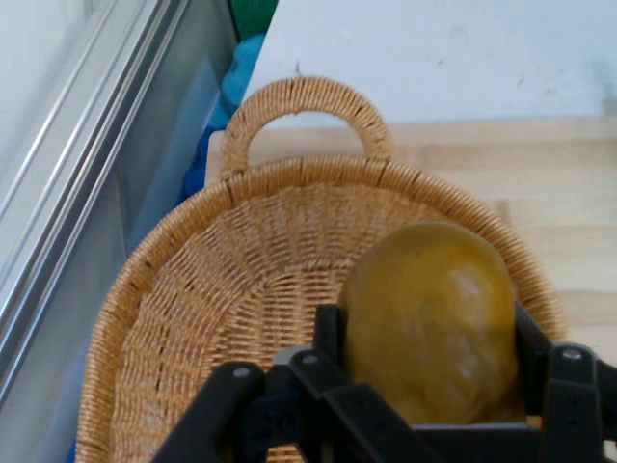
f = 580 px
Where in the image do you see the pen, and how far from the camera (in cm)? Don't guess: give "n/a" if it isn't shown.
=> n/a
Could you check if the fruit at 434,318 is closer to the camera than 7 cm? Don't guess: give "n/a" if it isn't shown.
=> no
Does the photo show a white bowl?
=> no
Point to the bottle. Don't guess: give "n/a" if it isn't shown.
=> n/a
